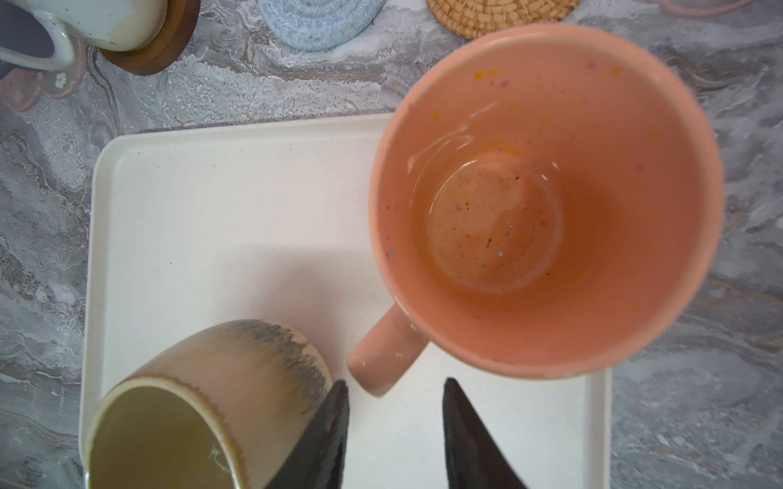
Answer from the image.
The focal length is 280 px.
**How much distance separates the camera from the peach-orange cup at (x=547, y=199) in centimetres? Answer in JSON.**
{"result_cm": 15.0}

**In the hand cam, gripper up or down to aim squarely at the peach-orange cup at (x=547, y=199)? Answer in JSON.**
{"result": "up"}

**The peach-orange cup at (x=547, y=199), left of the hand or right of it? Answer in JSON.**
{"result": "right"}

